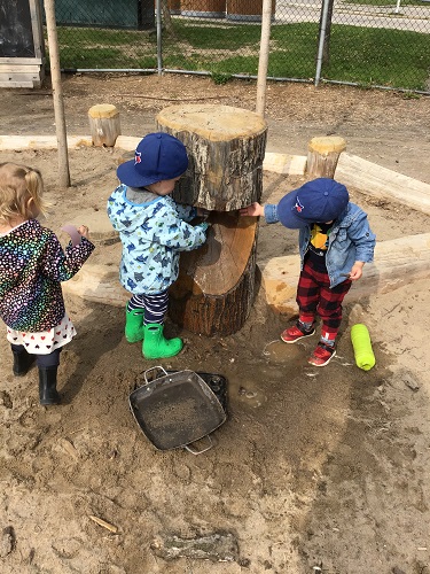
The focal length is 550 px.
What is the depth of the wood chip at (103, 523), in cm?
223.4
